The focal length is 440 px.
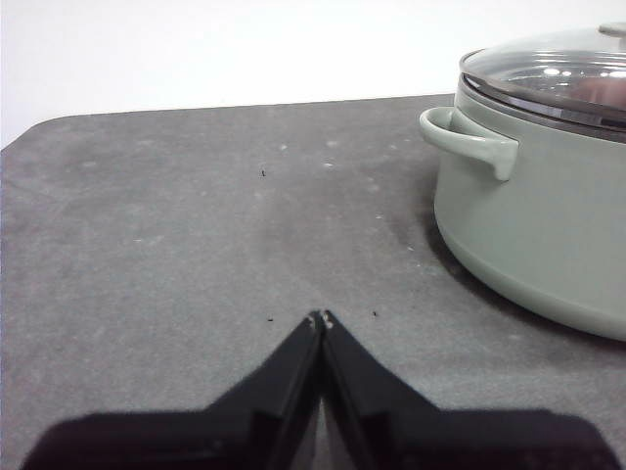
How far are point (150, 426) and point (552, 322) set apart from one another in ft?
0.999

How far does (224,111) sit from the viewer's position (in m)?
0.734

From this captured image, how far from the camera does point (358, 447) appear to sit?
7.6cm

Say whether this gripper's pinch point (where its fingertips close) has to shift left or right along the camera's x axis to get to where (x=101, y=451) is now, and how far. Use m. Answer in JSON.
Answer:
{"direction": "left", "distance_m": 0.025}

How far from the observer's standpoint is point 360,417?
2.91 inches

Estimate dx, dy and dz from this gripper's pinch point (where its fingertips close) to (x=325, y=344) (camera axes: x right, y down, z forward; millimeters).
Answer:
(1, -1, -25)

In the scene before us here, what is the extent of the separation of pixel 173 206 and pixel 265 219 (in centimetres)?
10.1

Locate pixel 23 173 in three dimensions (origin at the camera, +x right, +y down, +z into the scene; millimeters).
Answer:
(-352, -74, 531)

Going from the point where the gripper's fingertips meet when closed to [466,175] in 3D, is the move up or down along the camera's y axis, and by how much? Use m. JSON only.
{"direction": "up", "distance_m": 0.067}

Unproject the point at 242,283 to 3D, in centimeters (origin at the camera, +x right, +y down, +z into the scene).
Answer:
(-6.1, 3.7, 34.5)

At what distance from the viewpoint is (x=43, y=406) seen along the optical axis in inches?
10.01

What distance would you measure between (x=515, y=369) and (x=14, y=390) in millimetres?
299

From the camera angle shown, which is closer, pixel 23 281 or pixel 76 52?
pixel 23 281

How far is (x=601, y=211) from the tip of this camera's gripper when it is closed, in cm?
18.2

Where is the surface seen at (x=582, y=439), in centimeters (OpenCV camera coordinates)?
(3.1, 2.4, 5.3)

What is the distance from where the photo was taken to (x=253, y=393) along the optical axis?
8.5 centimetres

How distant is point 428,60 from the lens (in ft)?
2.528

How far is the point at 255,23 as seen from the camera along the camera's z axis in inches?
27.45

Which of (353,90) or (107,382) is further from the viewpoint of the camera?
(353,90)

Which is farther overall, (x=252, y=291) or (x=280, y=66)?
(x=280, y=66)

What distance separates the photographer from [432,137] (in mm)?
268

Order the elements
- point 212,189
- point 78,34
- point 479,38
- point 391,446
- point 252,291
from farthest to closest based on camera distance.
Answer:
point 479,38
point 78,34
point 212,189
point 252,291
point 391,446

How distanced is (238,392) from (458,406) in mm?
198

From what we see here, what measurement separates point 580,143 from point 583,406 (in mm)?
142

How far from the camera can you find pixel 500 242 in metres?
0.285

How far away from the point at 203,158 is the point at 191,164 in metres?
0.023

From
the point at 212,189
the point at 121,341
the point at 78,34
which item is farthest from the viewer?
the point at 78,34
